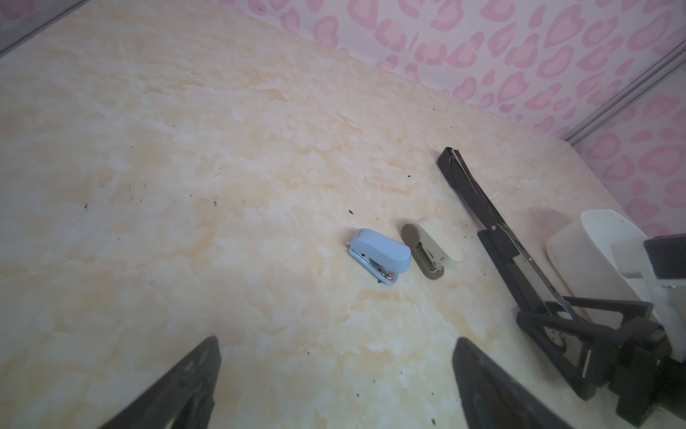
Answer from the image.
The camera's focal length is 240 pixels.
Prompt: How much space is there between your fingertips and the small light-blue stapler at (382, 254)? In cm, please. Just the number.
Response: 14.4

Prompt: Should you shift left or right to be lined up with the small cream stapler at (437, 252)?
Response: right

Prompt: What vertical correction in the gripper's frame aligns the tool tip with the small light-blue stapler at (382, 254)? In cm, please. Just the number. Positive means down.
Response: 4.7

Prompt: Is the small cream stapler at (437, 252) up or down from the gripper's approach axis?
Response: down

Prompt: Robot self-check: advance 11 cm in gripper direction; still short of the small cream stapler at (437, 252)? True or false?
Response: True

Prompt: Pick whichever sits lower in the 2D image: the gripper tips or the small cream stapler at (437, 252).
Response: The gripper tips

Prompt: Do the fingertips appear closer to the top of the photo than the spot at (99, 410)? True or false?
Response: True

